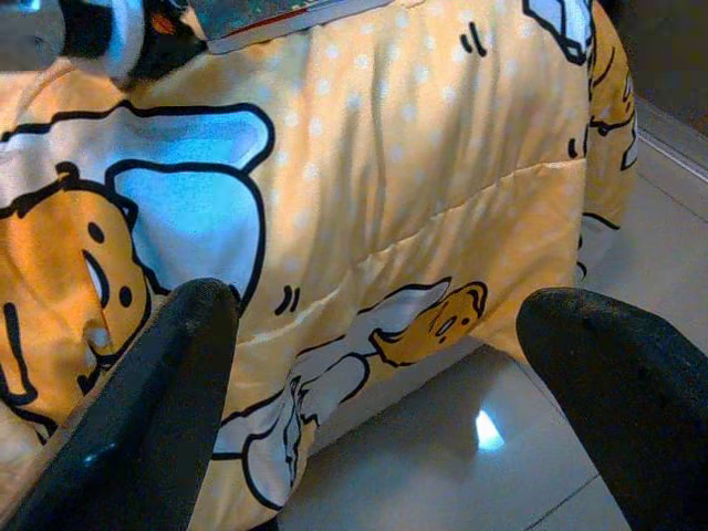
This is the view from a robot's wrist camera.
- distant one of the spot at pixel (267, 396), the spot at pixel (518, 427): the spot at pixel (518, 427)
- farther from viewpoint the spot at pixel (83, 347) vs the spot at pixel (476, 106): the spot at pixel (476, 106)
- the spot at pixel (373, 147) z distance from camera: 11.9 in
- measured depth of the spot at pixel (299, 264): 11.5 in
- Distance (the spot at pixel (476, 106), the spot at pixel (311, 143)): 5.1 in
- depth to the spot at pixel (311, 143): 11.4 in
